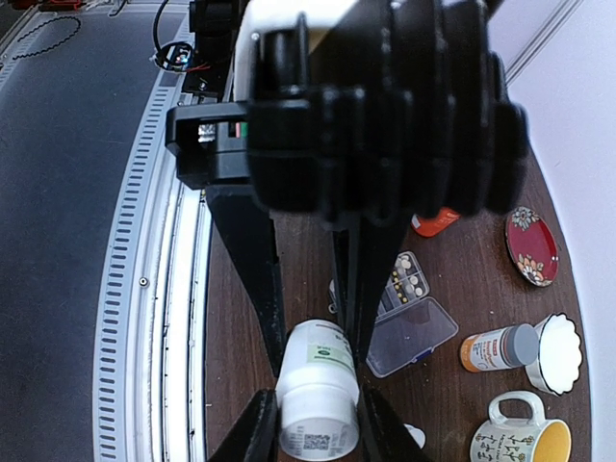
**With respect to the camera, is the mug at column 535, row 438 moved farther or closer when it's brought to the white bottle at column 318, row 389?**
Closer

**How should the gripper move laterally to line up with the mug at column 535, row 438: to the right or to the left?**
Right

**I need the white bottle at column 318, row 389 at the mug at column 535, row 438. Do I move it left or right in the picture?**
Right

**Should the gripper move down or up in the image if it needs to back off from the mug at column 535, row 438?**
Up

